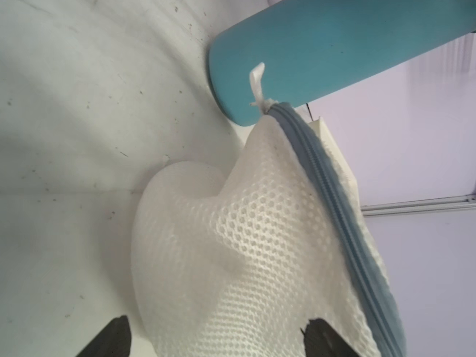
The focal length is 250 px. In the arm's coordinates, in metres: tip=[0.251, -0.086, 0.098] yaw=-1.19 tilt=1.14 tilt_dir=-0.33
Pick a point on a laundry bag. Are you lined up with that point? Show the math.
Laundry bag: at (255, 255)
Going straight down, the gripper lands at: (102, 313)
Offset right in the picture ~ 0.017 m
Offset up in the picture ~ 0.027 m
Picture right, in the arm's axes = (cos(yaw), sin(yaw)) = (cos(-1.19), sin(-1.19)) = (0.372, -0.928)
Picture up, in the arm's axes = (-sin(yaw), cos(yaw)) = (0.928, 0.372)
Move = offset right * picture right + offset up * picture up = 0.017 * (0.372, -0.928) + 0.027 * (0.928, 0.372) = (0.031, -0.006) m
New position = tip + move = (0.251, -0.086) + (0.031, -0.006) = (0.282, -0.092) m
Length of the move = sqrt(0.031**2 + (-0.006)**2) = 0.032 m
Lined up (within 0.02 m)? 0.032 >= 0.02, so no
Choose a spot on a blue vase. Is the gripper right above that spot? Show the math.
Blue vase: at (349, 28)
Going straight down, the gripper lands at: (102, 313)
Offset right in the picture ~ 0.089 m
Offset up in the picture ~ 0.187 m
Picture right, in the arm's axes = (cos(yaw), sin(yaw)) = (cos(-1.19), sin(-1.19)) = (0.372, -0.928)
Picture up, in the arm's axes = (-sin(yaw), cos(yaw)) = (0.928, 0.372)
Move = offset right * picture right + offset up * picture up = 0.089 * (0.372, -0.928) + 0.187 * (0.928, 0.372) = (0.207, -0.013) m
New position = tip + move = (0.251, -0.086) + (0.207, -0.013) = (0.458, -0.099) m
Length of the move = sqrt(0.207**2 + (-0.013)**2) = 0.207 m
Lined up (within 0.02 m)? 0.207 >= 0.02, so no
